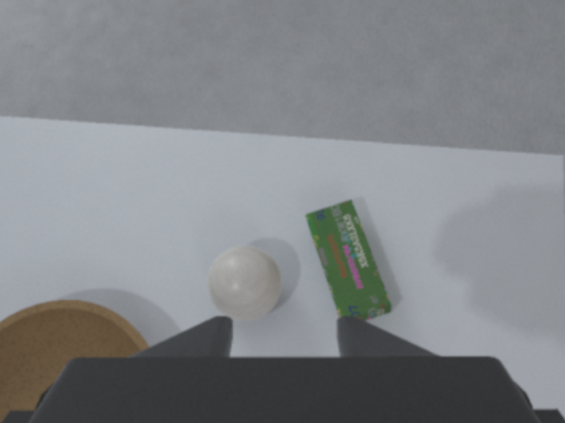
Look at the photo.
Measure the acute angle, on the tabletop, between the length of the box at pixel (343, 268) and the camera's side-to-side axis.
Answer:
approx. 74 deg
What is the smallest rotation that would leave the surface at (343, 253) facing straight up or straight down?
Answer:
approx. 0 deg
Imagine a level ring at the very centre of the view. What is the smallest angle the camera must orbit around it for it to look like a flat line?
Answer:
approx. 66 deg
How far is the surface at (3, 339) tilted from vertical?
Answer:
approx. 27 deg
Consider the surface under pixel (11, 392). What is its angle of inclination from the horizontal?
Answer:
approx. 1 deg
